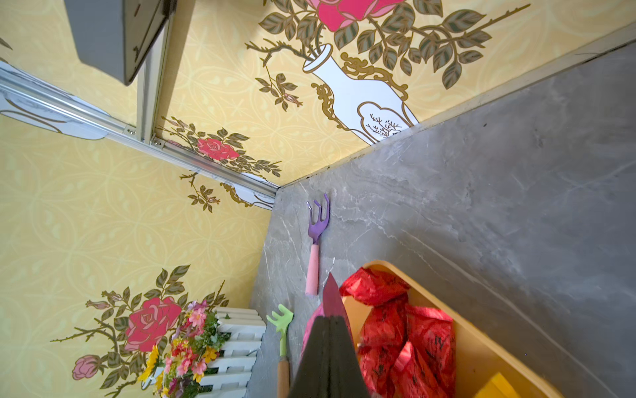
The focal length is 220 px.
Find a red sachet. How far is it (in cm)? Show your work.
Pixel: (374, 288)
Opposite edges: (343, 282), (402, 294)
Span in the image = √((402 - 343)² + (294 - 282)²) = 60 px
Actual span ≈ 8.3 cm
Distance = focal length × actual span / span in the image = 220 × 8.3 / 60 = 30.4 cm
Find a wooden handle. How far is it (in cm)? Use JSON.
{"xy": [283, 365], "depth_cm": 6.7}
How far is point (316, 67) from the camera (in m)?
0.363
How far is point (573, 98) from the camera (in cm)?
25.2
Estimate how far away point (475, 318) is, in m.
0.254
